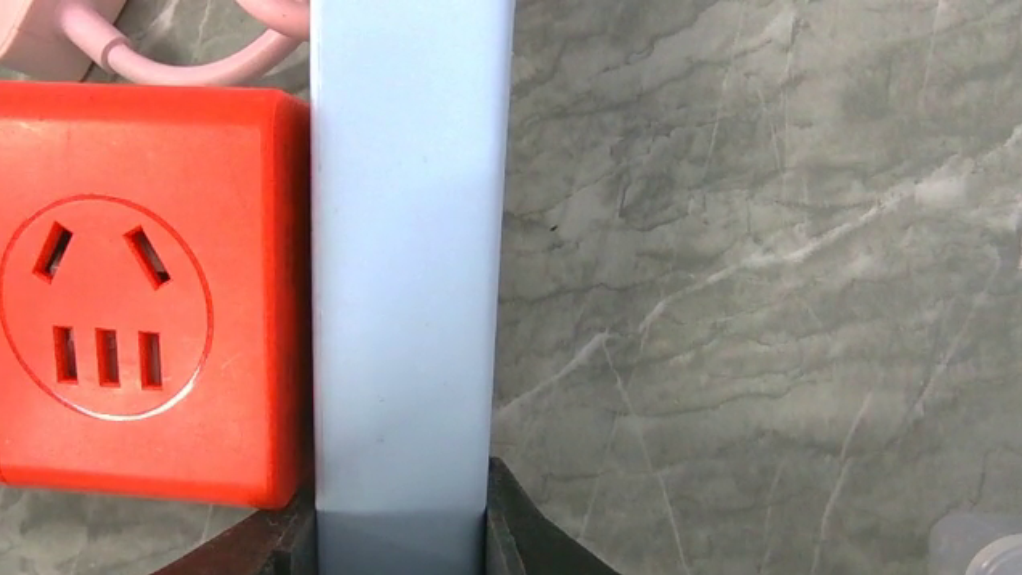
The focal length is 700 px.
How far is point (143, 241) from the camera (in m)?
0.096
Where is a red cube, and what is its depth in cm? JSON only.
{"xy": [129, 289], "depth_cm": 9.5}
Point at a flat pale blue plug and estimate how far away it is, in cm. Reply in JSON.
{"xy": [402, 241], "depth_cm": 9.7}
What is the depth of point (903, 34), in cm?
13.9
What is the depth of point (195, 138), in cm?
8.9
